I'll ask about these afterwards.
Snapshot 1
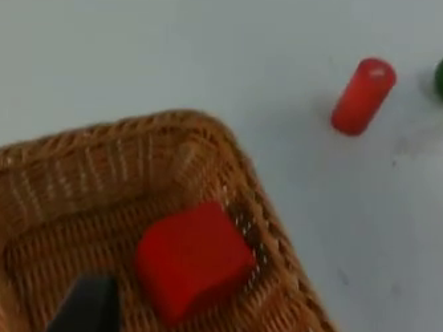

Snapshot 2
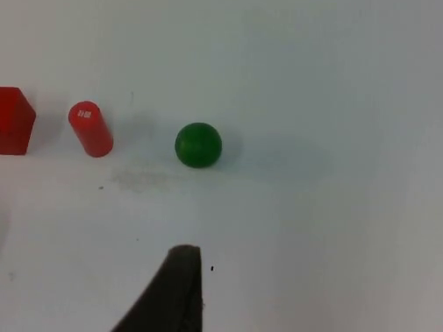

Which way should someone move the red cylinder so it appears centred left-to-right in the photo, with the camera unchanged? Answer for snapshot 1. left
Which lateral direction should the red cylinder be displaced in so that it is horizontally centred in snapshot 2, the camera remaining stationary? right
